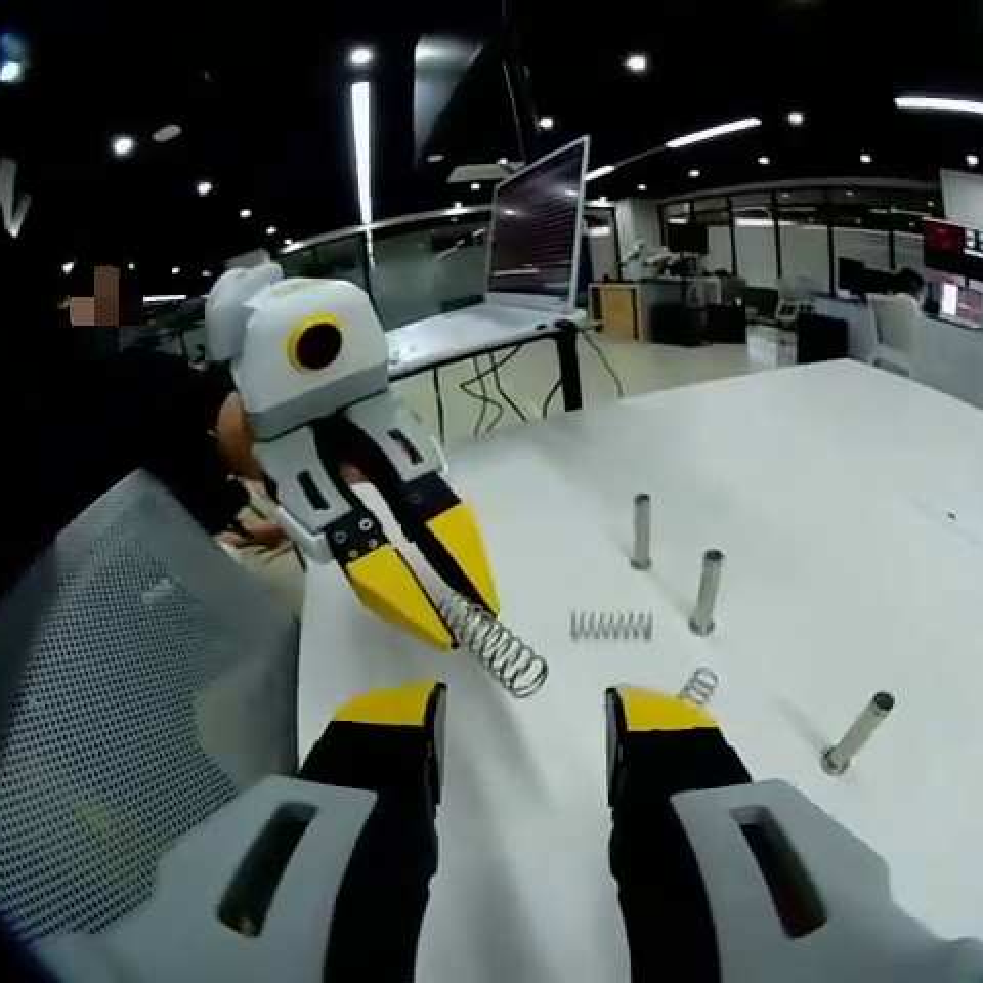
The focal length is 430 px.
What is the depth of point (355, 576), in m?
0.155
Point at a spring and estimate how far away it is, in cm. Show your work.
Position in the image: (588, 623)
Opposite edges: (570, 625), (652, 625)
Size in the image = 652 - 570 = 82 px
True size ≈ 5.4 cm
Depth = focal length · true size / size in the image = 430 · 5.4 / 82 = 28.3 cm
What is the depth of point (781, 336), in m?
4.060
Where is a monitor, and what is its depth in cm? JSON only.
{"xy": [533, 254], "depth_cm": 56.5}
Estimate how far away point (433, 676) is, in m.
0.250
